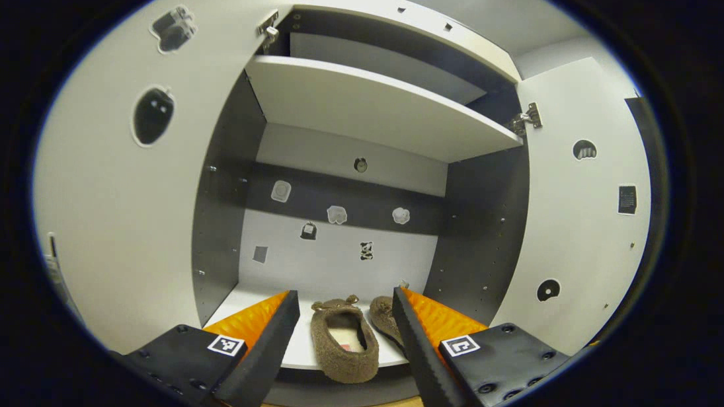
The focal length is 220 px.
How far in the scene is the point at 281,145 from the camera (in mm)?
446

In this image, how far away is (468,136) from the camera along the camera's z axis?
366 mm

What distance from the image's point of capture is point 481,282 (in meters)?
0.375

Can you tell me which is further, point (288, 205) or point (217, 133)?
point (288, 205)

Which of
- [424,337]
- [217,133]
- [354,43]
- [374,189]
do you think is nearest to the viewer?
[424,337]

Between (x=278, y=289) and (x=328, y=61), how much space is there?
0.635m

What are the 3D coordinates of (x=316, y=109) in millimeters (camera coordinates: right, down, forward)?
(-82, -198, 349)

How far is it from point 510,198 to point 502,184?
45mm

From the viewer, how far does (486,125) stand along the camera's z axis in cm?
30.1

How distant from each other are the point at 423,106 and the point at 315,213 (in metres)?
0.344

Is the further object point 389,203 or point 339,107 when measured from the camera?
point 389,203

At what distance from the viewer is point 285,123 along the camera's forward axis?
43.4cm

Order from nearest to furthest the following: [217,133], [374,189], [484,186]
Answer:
[217,133] → [484,186] → [374,189]

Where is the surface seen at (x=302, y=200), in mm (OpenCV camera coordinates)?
(-136, -7, 470)

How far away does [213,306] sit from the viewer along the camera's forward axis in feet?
0.861

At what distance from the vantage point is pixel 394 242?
533 mm

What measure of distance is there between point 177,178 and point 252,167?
31.4cm

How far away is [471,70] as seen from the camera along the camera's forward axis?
0.324m

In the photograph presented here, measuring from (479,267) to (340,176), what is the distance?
1.309 ft

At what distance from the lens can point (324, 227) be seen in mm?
487

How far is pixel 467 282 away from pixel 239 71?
598 millimetres

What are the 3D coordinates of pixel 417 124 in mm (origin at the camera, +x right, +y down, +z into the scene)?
(107, -166, 362)

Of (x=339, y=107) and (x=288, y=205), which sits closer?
(x=339, y=107)
